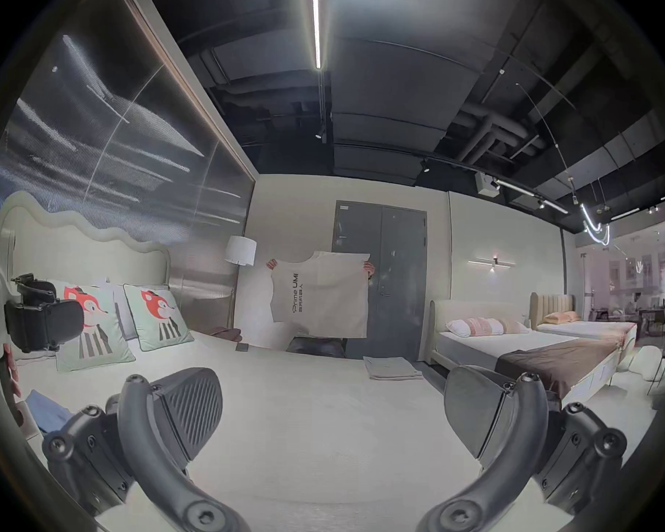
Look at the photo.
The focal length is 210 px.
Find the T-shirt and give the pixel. (322, 294)
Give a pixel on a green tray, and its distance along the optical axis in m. green tray not visible
